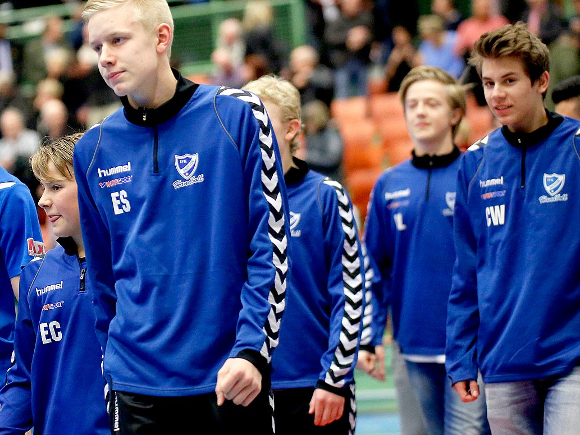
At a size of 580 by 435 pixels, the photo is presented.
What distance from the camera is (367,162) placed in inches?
471

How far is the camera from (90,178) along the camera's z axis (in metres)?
2.99

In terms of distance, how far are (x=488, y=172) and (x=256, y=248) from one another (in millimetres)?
1309

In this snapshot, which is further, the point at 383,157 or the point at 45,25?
the point at 45,25

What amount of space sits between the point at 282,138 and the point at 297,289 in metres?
0.71

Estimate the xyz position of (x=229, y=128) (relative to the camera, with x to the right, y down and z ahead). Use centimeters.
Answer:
(-19, -28, 289)

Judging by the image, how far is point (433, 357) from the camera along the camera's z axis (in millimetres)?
4744

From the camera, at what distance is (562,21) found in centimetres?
1096

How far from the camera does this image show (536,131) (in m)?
3.61

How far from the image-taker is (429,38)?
11.7 meters

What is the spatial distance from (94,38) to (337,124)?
25.4 ft

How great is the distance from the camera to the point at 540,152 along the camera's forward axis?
141 inches

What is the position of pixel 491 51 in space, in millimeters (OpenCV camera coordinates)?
(793, -653, 3659)

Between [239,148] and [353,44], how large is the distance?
9.49m

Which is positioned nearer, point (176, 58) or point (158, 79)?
point (158, 79)

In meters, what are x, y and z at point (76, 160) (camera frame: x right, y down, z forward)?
(-0.72, -0.19, 3.07)

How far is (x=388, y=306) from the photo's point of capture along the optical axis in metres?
5.23

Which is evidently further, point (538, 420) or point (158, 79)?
point (538, 420)

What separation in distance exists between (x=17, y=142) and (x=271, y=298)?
34.7ft

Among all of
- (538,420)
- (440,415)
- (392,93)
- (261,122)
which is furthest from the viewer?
(392,93)

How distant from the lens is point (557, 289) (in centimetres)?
346

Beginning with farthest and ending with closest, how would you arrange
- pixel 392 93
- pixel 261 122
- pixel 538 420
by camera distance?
pixel 392 93
pixel 538 420
pixel 261 122

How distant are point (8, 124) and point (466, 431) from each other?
31.8 feet
